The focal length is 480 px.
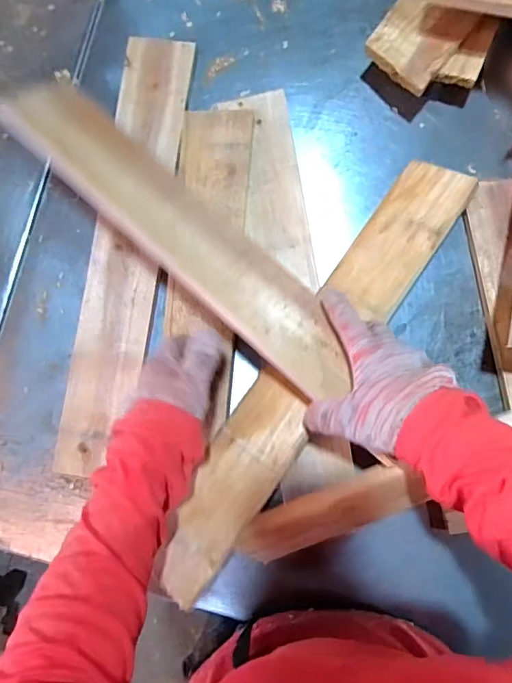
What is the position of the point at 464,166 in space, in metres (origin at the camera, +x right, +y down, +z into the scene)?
(0.236, -0.198, 0.548)

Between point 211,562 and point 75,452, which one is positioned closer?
point 211,562

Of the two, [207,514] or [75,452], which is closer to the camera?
[207,514]

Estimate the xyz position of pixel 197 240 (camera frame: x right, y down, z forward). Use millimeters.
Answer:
(-52, -91, 434)

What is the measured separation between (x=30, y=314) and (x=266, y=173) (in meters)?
0.31

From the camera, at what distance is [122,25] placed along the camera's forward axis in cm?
57.7

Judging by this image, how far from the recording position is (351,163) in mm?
551

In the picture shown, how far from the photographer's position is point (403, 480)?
1.393ft

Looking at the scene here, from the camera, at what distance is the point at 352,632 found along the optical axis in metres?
0.45

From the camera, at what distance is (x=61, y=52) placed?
57.6 centimetres

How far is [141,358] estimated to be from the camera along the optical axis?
0.53 m

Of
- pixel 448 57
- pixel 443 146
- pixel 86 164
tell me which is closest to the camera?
pixel 86 164

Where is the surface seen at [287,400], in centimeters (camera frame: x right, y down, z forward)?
(3.0, 5.7, 46.8)

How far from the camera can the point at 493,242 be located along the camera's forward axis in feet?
1.70

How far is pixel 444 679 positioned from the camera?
0.726 ft

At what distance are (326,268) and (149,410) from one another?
25.3cm

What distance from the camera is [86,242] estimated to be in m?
0.56

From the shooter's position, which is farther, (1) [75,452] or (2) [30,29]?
(2) [30,29]

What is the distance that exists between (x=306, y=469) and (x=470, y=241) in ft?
0.99

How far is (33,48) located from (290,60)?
30.8 centimetres

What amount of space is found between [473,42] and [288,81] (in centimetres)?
19.8

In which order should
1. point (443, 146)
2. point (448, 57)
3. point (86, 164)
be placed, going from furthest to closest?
point (443, 146) > point (448, 57) > point (86, 164)

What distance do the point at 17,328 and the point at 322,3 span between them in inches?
20.41
